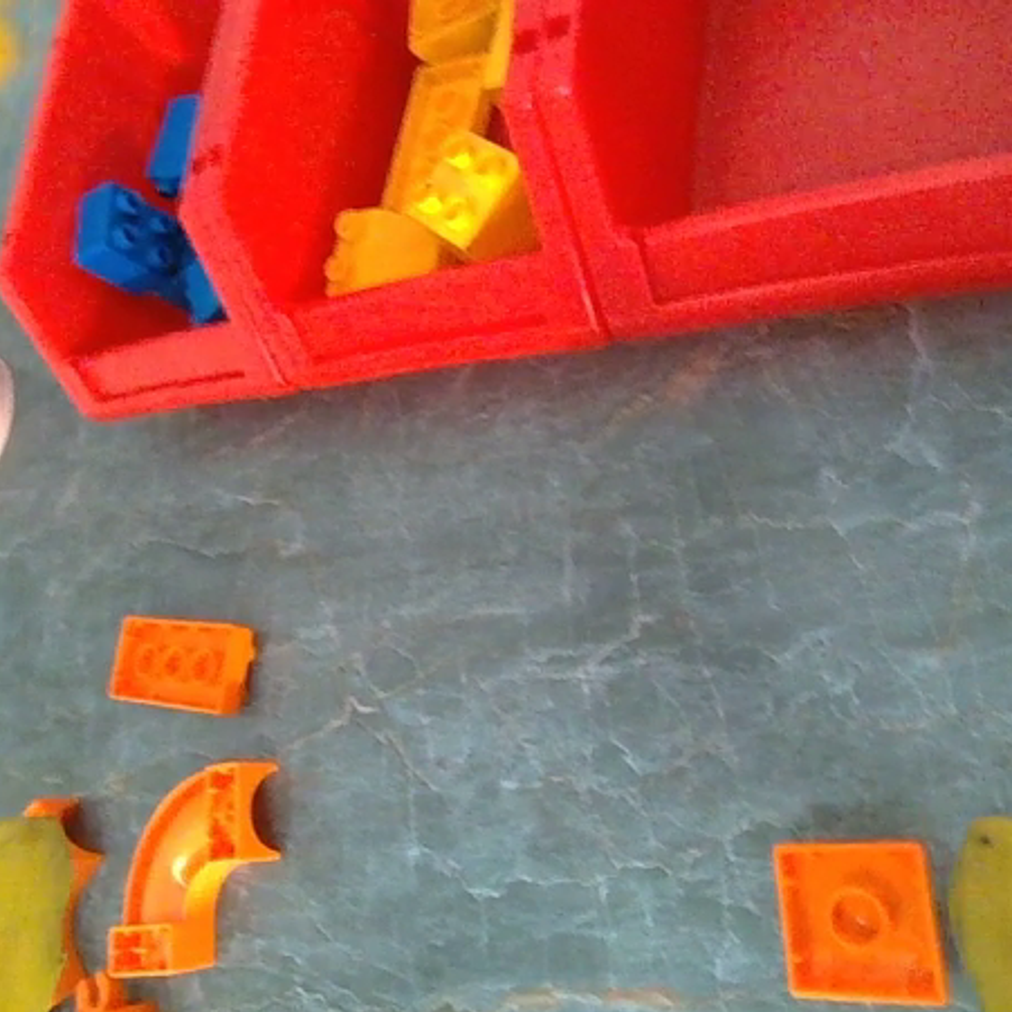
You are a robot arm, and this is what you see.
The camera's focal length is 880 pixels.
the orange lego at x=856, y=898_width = 3.2 cm
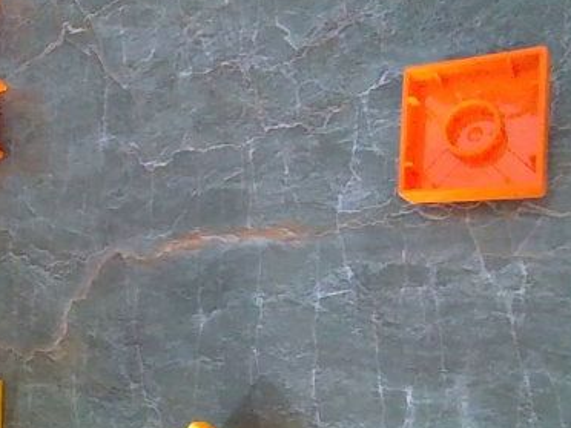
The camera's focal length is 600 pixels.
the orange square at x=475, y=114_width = 3.1 cm
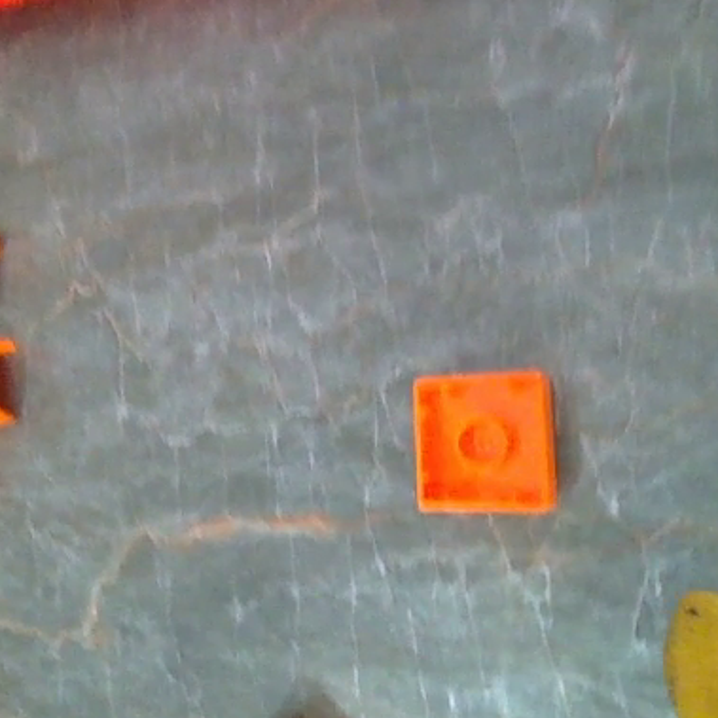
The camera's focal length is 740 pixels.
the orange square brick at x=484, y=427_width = 3.3 cm
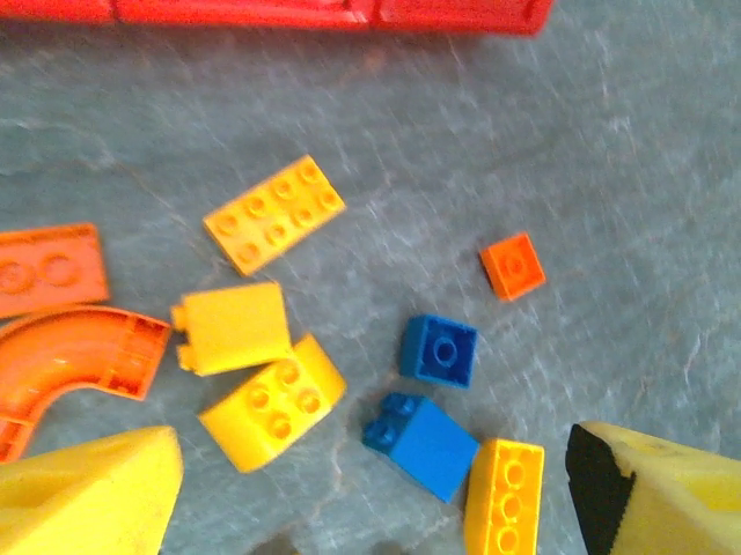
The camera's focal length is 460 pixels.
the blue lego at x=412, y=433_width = 3.1 cm
